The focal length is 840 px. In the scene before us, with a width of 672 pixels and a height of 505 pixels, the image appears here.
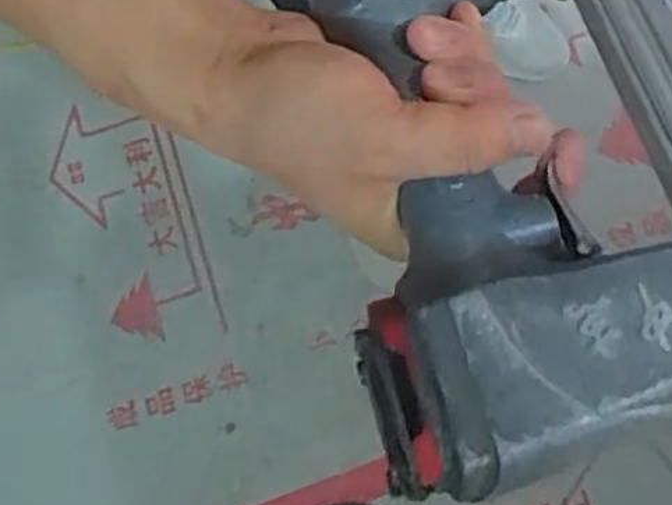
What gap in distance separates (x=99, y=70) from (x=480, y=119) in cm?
12.9

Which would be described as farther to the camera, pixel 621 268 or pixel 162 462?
pixel 162 462

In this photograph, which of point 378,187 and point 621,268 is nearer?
point 621,268

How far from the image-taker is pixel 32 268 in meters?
1.175

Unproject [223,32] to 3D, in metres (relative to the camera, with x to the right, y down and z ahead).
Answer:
(-0.039, -0.077, 0.295)

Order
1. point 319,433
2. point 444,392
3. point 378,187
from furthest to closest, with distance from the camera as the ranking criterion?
point 319,433 → point 378,187 → point 444,392

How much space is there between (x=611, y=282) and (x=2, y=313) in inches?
41.21

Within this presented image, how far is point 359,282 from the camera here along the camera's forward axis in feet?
3.649

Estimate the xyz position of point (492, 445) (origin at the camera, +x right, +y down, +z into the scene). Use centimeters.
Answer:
(4.3, 5.2, 23.3)

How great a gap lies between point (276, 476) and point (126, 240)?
36.5 centimetres

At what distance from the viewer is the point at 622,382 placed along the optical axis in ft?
0.782

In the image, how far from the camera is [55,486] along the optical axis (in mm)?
1125

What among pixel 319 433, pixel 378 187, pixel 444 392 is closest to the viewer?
pixel 444 392

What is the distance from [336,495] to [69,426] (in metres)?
0.341

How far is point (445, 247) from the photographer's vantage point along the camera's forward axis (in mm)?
270

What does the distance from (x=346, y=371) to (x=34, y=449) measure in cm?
39.2

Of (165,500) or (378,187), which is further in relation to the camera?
(165,500)

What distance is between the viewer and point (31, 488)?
1131 mm

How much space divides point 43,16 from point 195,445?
0.880m

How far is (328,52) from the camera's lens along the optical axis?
0.272m

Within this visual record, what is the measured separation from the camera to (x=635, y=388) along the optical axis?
238 millimetres

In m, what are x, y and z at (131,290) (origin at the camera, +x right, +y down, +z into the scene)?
(-0.260, 0.045, 1.158)

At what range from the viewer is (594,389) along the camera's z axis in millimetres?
237
